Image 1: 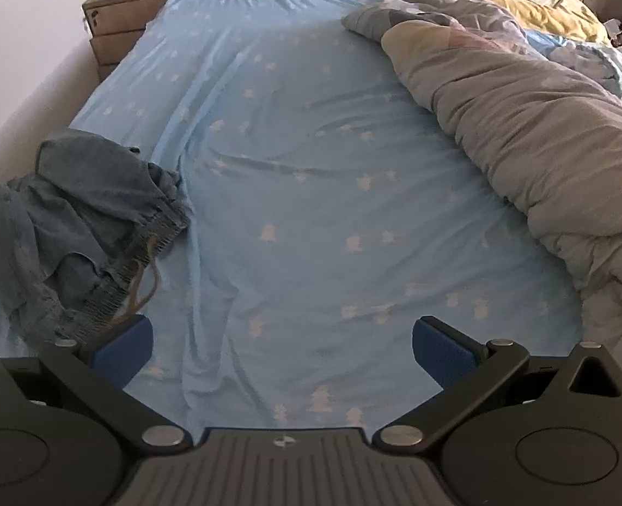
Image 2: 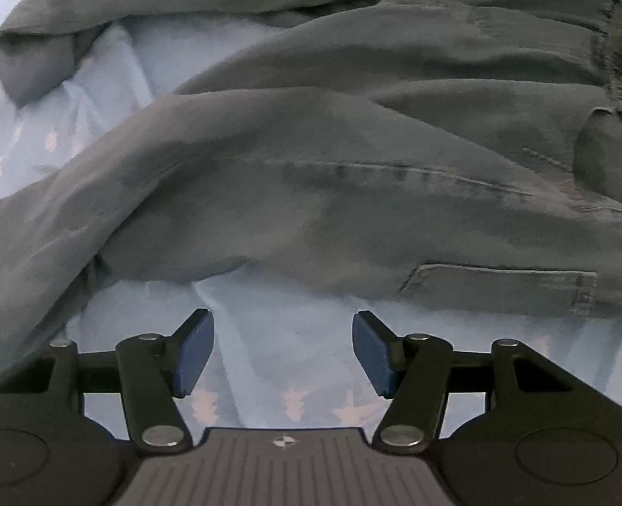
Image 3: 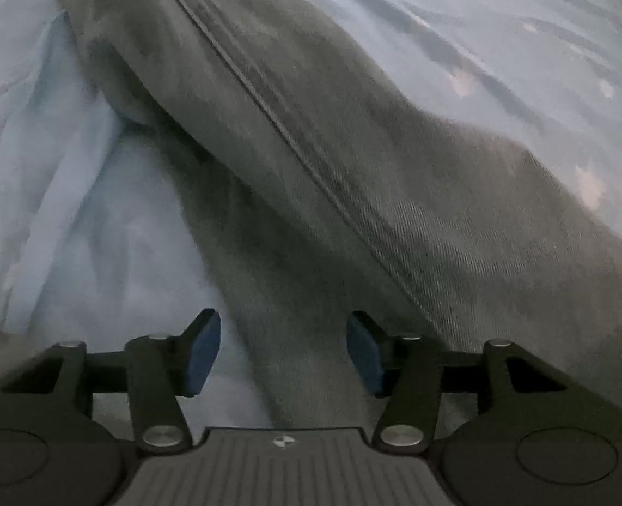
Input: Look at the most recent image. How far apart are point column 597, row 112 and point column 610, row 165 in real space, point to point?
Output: About 3.9cm.
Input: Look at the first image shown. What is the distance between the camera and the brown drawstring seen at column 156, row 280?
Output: 54.1cm.
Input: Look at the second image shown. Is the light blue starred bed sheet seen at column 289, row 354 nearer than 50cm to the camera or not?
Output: yep
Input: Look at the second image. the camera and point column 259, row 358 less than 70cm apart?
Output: yep
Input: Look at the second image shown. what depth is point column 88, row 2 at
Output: Looks like 29.7cm.
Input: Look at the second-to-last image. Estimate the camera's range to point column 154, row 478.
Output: Estimated at 4.9cm.
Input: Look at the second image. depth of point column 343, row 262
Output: The camera is 27.5cm from point column 343, row 262.
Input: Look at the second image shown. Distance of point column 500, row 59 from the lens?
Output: 28.0cm or so.
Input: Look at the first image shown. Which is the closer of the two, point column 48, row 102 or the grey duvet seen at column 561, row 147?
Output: The nearer one is the grey duvet seen at column 561, row 147.
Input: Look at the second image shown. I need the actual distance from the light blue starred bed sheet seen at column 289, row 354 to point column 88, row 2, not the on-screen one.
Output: Close to 37.8cm.
